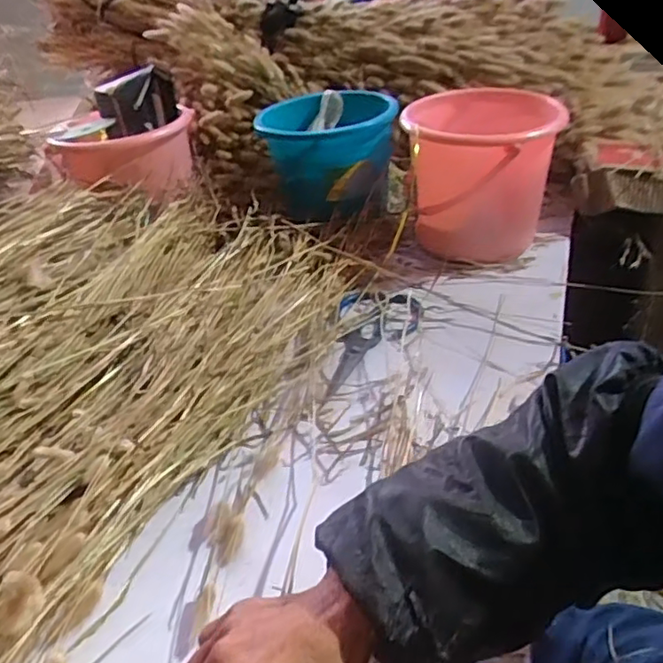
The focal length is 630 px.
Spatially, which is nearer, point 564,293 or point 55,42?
point 564,293

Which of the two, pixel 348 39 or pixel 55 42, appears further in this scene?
pixel 55 42

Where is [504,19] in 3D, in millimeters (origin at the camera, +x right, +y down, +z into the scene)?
(317, -571, 1148)

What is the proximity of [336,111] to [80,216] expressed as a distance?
1.377 ft

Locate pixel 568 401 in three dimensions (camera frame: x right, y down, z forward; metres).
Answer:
(0.148, 0.044, 0.391)

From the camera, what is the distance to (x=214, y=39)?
3.470 ft

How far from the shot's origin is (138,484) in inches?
22.24

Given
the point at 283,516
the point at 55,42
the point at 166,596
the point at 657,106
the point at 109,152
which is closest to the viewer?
the point at 166,596

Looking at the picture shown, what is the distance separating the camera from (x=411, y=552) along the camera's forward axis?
13.86 inches

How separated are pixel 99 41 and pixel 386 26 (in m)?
0.575

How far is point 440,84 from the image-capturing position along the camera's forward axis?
1038mm

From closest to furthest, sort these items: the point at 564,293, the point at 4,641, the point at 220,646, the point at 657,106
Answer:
the point at 220,646
the point at 4,641
the point at 564,293
the point at 657,106

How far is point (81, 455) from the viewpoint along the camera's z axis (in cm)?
57.1

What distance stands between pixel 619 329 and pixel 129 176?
0.760m

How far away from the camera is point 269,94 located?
1.056 meters

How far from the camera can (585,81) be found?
3.741 ft

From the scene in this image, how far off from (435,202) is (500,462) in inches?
20.55

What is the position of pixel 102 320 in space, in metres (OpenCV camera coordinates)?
(-0.268, -0.013, 0.733)

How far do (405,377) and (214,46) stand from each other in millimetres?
679

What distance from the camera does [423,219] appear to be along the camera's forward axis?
0.867 meters

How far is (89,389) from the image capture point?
0.674m

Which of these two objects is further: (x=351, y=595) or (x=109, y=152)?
(x=109, y=152)

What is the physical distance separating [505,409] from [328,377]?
0.203m
